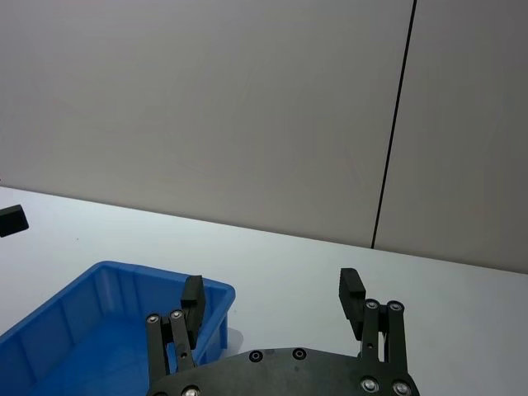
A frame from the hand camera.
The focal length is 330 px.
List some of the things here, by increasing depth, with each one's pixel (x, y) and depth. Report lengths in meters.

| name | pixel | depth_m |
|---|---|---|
| black plastic part | [277, 372] | 0.085 |
| black plastic part | [193, 297] | 0.135 |
| black plastic part | [351, 289] | 0.138 |
| blue plastic bin | [89, 339] | 0.365 |

